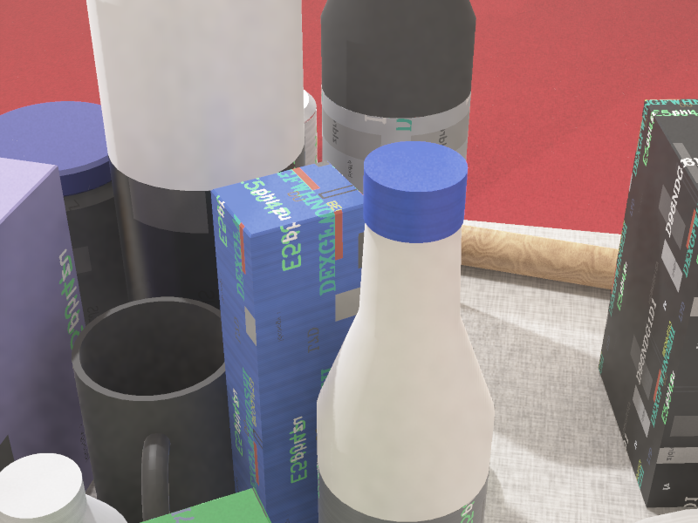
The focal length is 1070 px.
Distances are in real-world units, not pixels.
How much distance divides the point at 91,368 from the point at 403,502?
16.2 centimetres

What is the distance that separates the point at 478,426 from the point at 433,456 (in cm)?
1.9

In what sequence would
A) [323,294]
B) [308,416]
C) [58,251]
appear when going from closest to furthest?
[323,294], [308,416], [58,251]

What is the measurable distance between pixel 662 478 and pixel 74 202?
1.020 feet

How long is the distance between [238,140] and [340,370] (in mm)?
132

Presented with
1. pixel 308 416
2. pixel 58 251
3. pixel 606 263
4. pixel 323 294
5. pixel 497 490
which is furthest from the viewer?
pixel 606 263

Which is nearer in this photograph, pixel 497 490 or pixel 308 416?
pixel 308 416

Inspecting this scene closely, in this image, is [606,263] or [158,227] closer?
[158,227]

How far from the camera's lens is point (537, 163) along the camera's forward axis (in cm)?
219.7

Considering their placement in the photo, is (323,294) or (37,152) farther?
(37,152)

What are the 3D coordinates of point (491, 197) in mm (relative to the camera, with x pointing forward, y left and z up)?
(2084, -278, 125)

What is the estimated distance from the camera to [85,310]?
0.562 m

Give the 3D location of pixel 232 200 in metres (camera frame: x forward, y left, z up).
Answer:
(0.359, 0.039, 0.020)

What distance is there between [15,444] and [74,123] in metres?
0.192

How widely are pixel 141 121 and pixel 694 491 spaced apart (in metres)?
0.303

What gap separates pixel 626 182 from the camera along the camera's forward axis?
213.3 centimetres

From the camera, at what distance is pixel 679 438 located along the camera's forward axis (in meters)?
0.481

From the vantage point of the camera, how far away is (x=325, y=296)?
370 mm

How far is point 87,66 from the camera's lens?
101.94 inches

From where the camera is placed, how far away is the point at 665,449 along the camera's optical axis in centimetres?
48.5

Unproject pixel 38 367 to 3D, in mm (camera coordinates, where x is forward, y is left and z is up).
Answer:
(450, 130, -45)

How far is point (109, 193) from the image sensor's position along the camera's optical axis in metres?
0.538

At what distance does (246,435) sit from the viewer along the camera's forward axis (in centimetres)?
40.9
